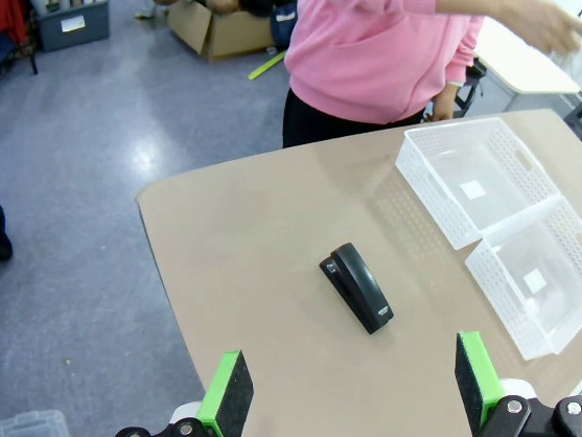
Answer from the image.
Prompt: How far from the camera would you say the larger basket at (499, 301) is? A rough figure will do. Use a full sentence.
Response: The larger basket at (499, 301) is at a depth of 539 mm.

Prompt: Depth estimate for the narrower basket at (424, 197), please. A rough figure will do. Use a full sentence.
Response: The narrower basket at (424, 197) has a depth from the camera of 619 mm.

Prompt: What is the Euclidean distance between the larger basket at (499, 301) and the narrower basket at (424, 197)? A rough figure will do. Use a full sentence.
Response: Measured point to point, the larger basket at (499, 301) and the narrower basket at (424, 197) are 212 mm apart.

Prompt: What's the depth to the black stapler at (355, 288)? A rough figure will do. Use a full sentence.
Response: Seen from the camera, the black stapler at (355, 288) lies at a depth of 468 mm.

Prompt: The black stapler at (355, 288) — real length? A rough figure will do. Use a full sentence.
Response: From one end to the other, the black stapler at (355, 288) is roughly 114 mm.

